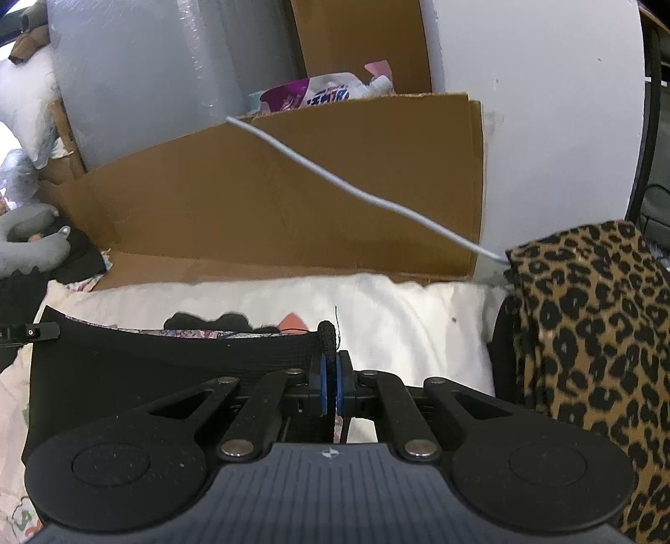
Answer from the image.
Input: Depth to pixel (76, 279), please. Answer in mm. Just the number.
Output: 522
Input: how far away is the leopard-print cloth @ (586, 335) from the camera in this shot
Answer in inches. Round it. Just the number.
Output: 6
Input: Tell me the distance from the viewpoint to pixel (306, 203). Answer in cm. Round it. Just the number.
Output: 37
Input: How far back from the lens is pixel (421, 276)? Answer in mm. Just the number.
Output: 378
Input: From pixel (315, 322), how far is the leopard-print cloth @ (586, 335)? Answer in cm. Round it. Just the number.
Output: 26
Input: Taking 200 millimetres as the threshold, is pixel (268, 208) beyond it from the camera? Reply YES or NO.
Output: YES
